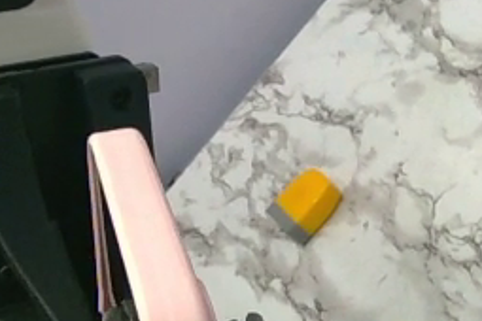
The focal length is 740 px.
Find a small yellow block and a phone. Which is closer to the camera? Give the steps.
Small yellow block: pixel (310, 199), depth ≈ 56.8 cm
Phone: pixel (176, 318), depth ≈ 12.6 cm
Compare the depths: 12.6 < 56.8
Closer: phone
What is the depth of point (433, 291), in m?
0.473
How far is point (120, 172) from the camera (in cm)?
15.3
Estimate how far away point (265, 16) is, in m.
0.785
